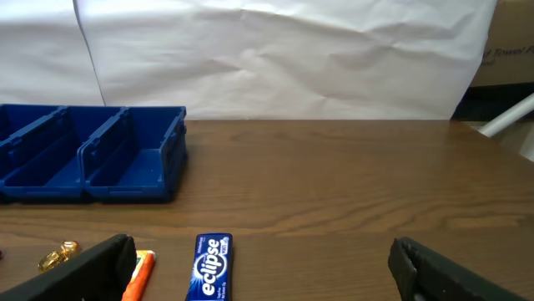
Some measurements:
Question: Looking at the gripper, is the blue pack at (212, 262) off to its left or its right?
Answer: Left.

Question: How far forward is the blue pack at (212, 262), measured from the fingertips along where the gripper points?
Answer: 10.7 cm.

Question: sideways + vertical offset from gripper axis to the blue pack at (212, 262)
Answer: 5.3 cm to the left, 14.3 cm down.

